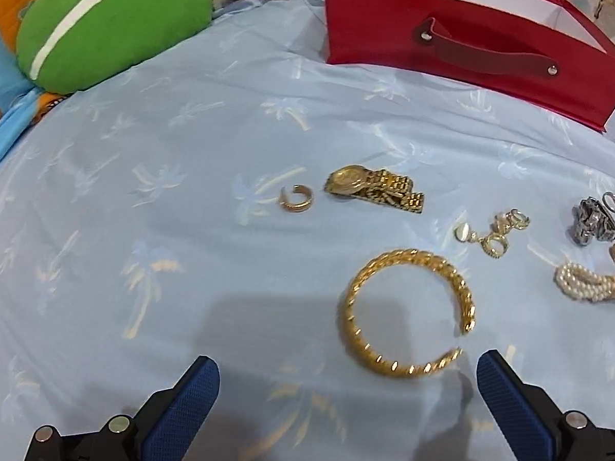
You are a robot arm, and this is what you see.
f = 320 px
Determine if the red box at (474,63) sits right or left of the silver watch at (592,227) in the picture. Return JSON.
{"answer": "left"}
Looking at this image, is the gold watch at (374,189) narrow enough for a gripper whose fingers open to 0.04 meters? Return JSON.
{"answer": true}
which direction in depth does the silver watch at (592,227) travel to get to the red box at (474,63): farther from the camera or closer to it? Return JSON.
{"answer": "farther"}
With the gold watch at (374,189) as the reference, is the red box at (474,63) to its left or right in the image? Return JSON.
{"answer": "right"}
